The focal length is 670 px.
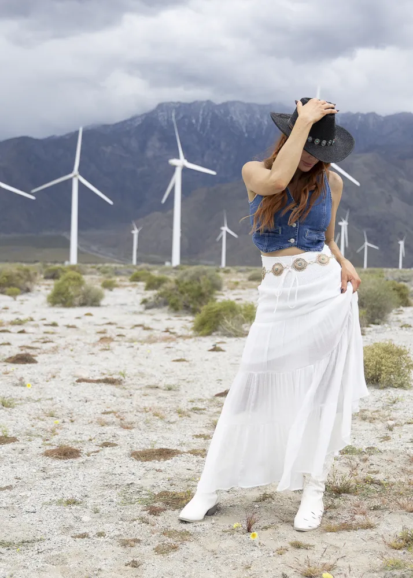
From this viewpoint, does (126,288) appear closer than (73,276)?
No

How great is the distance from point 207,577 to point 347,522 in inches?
43.8

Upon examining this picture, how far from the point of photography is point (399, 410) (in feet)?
24.7

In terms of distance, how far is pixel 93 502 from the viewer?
4840 mm

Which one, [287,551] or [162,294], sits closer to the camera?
[287,551]

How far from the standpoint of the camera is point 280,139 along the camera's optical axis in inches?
158

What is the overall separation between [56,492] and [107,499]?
45cm

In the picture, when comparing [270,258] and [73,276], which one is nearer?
[270,258]

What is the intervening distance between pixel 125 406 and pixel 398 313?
12041mm

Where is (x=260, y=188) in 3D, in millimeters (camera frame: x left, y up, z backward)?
(-305, 576, -3805)

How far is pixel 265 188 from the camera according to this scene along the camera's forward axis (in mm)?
3781

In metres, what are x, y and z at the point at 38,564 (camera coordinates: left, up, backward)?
(0.96, -1.58, -3.81)

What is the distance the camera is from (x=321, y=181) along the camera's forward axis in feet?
13.4

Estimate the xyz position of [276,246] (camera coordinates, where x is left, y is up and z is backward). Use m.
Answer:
(-0.44, 0.27, -4.16)

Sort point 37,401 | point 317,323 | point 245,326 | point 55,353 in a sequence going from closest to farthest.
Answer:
point 317,323, point 37,401, point 55,353, point 245,326

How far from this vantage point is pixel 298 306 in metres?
4.16

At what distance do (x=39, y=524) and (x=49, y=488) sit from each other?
30.1 inches

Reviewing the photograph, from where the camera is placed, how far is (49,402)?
8.15 metres

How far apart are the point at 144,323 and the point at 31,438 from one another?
10.6 meters

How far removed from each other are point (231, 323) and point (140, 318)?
4356 millimetres

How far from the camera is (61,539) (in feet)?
13.7

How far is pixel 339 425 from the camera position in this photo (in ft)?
14.0

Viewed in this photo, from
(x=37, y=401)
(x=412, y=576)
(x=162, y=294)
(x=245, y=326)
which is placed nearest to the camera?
(x=412, y=576)
